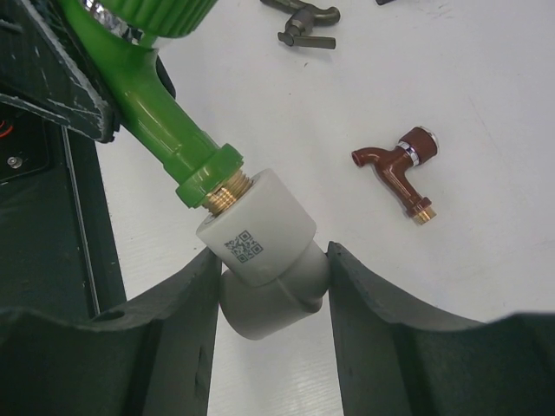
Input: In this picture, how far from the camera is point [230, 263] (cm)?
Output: 12.0 cm.
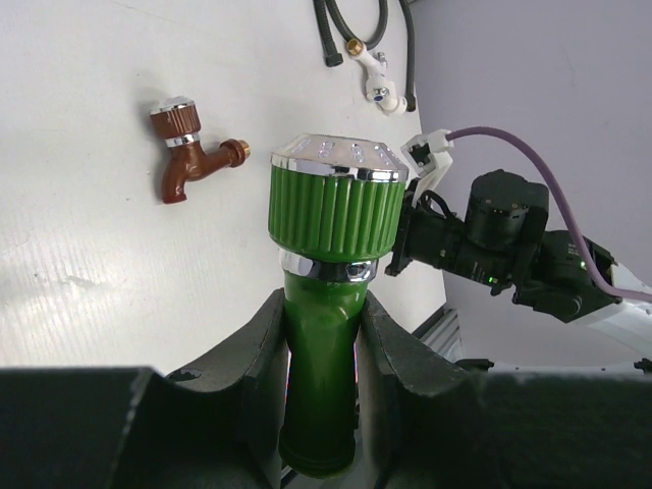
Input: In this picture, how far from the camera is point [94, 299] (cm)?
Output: 28.9 cm.
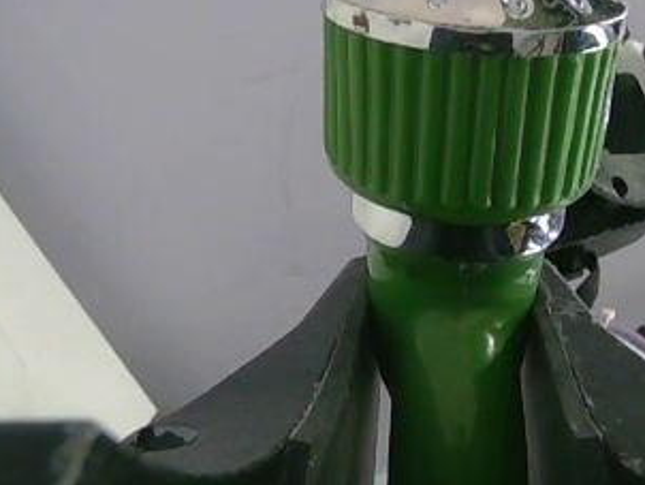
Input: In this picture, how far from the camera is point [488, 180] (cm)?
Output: 9.9 cm.
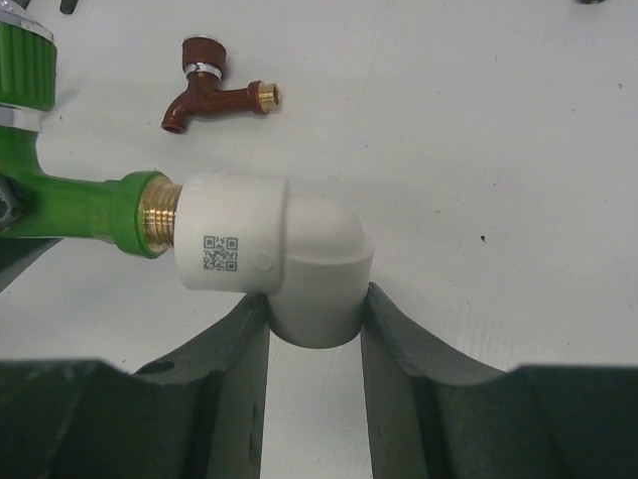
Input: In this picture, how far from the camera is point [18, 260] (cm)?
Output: 14.3 cm.
